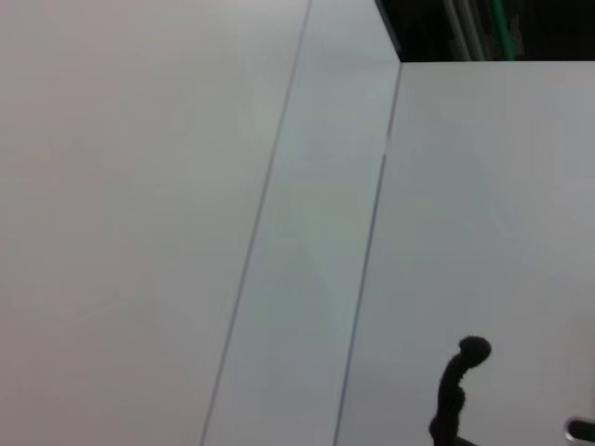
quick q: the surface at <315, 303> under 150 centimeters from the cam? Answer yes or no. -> Yes.
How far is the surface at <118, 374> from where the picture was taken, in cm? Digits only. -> 50.7
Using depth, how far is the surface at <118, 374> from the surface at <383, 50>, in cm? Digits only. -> 70.3
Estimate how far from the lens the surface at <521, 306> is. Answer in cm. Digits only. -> 88.1
